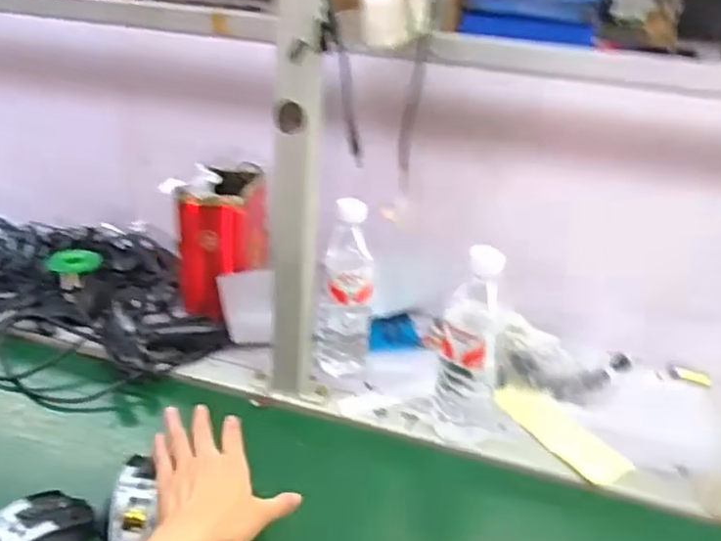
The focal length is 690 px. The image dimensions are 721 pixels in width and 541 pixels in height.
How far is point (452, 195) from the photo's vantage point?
3.218 ft

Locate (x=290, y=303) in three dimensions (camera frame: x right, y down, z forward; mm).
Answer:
(-80, 38, 780)

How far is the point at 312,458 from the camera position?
2.664 feet

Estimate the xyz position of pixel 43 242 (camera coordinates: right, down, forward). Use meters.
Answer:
(-0.540, -0.048, 1.161)

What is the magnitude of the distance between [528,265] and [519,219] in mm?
67

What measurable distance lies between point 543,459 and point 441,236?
36.4 cm

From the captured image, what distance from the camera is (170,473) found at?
0.569 m

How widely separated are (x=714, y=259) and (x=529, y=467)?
406 millimetres

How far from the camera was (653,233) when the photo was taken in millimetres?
936

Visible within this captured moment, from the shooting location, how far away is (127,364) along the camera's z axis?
2.727ft

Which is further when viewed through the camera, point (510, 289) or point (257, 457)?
point (510, 289)

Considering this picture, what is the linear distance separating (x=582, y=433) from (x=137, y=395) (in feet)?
1.789

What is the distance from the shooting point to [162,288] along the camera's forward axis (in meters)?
1.034

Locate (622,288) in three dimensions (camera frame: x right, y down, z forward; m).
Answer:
(0.364, 0.025, 0.962)

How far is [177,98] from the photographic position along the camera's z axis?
46.73 inches

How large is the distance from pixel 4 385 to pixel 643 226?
0.851 metres

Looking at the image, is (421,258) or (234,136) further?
(234,136)

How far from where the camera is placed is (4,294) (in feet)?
3.286

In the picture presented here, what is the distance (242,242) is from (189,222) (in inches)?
2.90

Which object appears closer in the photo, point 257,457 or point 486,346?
point 486,346

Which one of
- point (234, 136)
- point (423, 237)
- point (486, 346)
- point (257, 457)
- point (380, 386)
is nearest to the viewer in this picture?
point (486, 346)

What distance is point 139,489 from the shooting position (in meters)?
0.648

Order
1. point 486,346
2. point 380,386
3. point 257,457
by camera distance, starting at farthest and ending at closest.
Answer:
point 380,386
point 257,457
point 486,346
